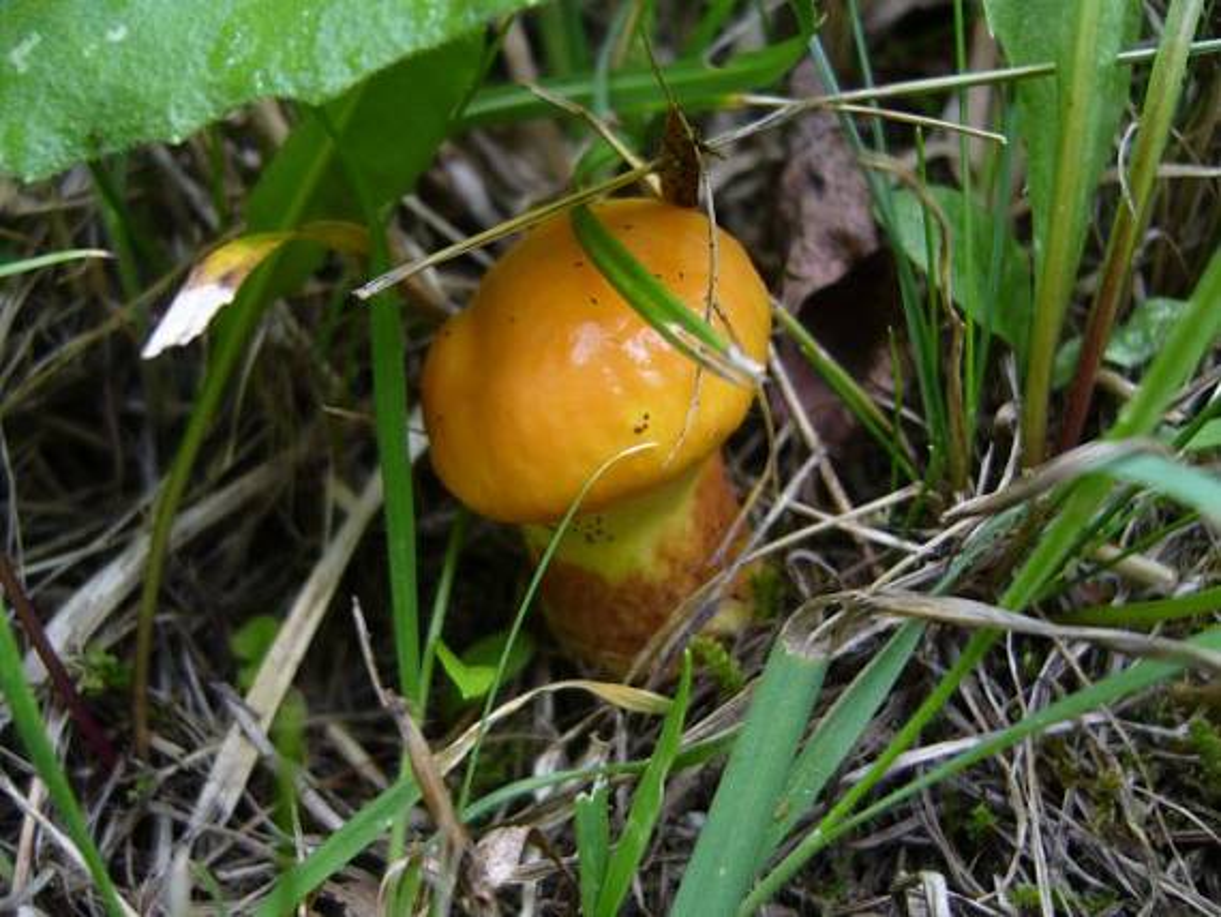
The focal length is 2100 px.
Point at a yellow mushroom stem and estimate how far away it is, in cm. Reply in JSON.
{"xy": [639, 566], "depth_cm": 29.7}
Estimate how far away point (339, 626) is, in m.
0.329
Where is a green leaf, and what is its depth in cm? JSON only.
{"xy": [290, 208], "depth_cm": 28.9}
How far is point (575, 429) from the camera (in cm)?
26.2
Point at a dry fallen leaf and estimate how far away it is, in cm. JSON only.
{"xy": [832, 264], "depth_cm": 32.3}
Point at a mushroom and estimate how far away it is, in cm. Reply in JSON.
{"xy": [590, 410], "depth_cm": 26.2}
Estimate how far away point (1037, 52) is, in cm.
27.1
